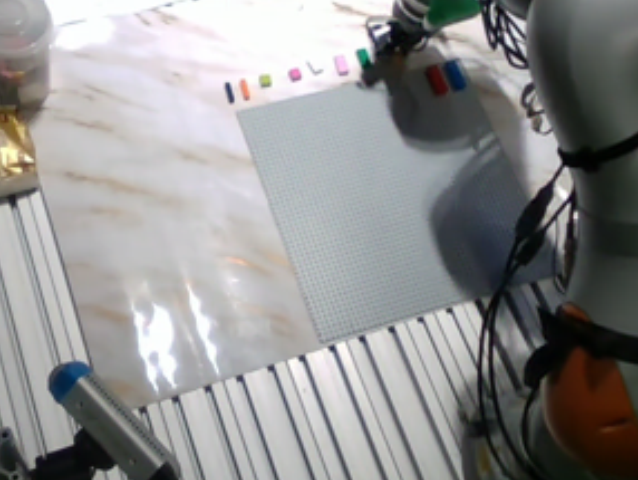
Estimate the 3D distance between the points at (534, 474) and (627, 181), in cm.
41.7
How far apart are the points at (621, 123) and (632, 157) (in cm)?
3.4
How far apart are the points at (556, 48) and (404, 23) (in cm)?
59.4
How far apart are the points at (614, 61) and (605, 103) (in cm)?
3.9
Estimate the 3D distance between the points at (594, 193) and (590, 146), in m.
0.05
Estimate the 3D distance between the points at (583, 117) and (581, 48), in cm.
6.6
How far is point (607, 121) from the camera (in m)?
0.89
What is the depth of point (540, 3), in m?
0.91
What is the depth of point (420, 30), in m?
1.47
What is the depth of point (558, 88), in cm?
90.4
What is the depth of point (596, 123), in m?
0.90
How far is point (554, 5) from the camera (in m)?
0.89
